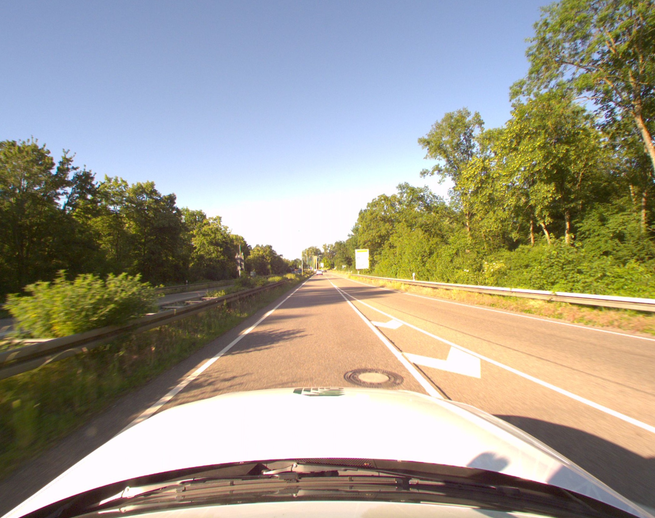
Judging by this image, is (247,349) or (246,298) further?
(246,298)

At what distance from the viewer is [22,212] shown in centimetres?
2473

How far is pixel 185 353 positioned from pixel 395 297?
13647 mm

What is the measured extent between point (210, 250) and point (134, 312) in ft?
166

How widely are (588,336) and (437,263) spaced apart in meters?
18.8

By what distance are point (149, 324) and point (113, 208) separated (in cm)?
3674

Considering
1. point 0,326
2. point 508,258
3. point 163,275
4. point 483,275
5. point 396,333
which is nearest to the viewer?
point 396,333

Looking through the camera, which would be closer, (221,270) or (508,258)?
(508,258)

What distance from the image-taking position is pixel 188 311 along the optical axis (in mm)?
8026

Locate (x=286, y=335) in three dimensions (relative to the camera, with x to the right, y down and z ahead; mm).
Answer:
(-1025, 1853, 7399)

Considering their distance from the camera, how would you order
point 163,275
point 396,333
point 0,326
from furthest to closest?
point 163,275 → point 0,326 → point 396,333

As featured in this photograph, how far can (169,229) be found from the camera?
3685 cm

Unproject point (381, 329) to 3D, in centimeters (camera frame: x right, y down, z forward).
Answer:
(138, 184, 804)

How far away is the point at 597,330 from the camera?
8047 millimetres

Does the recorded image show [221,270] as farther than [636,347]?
Yes

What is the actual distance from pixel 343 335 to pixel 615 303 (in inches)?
305

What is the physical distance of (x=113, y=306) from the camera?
4604 mm

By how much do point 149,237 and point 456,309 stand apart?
116ft

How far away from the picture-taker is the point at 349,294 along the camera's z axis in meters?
19.8

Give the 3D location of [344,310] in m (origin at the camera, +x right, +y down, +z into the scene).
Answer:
(0.62, 2.01, 11.97)

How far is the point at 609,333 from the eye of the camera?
25.8ft

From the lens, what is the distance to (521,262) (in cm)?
1703

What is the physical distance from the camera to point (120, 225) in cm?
3341
